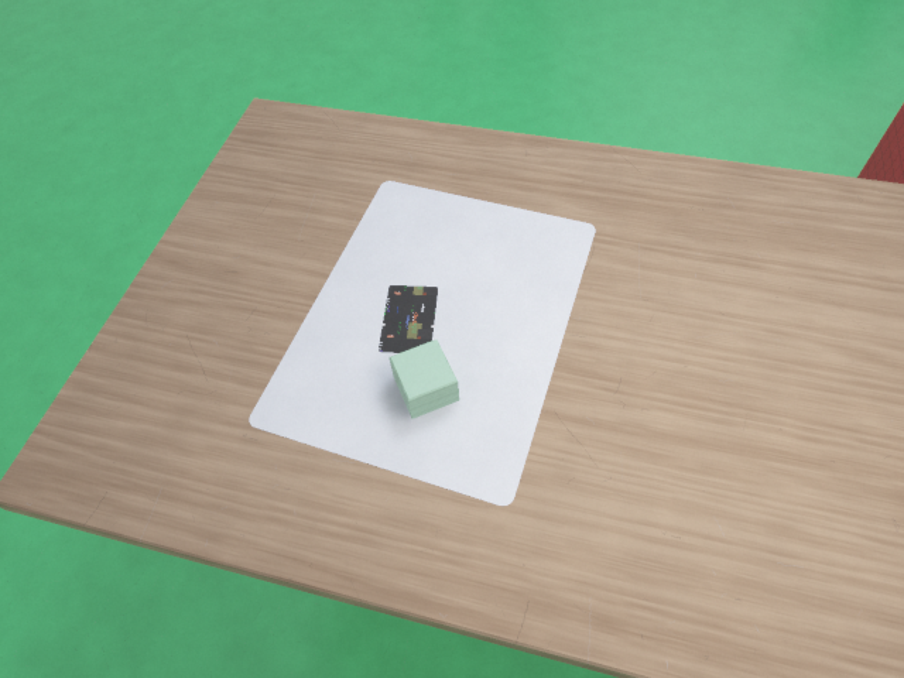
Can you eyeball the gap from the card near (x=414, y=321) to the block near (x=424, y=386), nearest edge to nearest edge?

0.011 m.

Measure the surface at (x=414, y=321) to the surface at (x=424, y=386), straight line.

0.108 m.

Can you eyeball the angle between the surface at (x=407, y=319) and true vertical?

90 deg.

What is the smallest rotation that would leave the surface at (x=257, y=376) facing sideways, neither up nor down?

90 deg.

